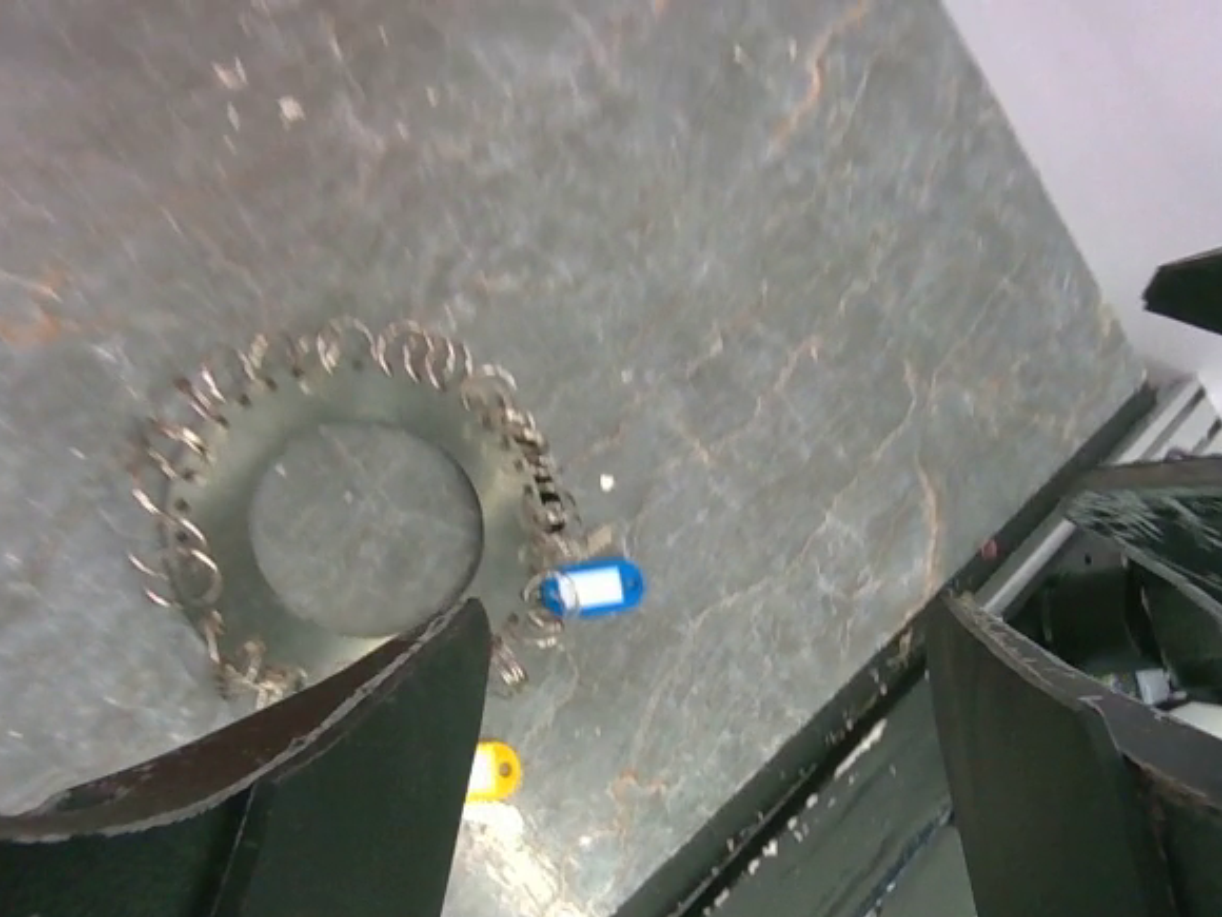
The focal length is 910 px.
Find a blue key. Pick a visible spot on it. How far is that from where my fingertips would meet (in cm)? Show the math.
Where the fingertips would meet: at (709, 622), depth ≈ 14.9 cm
Blue key: at (588, 589), depth ≈ 39.1 cm
Ahead = object depth − fingertip depth = 39.1 − 14.9 = 24.2 cm
Right of the fingertips ≈ -5.5 cm
Down from the fingertips ≈ 1.6 cm
Total distance = √(ahead² + right² + down²) = √(24.2² + (-5.5)² + 1.6²) = 24.9 cm
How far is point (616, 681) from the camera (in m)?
0.395
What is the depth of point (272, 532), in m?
0.333
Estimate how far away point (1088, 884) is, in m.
0.087
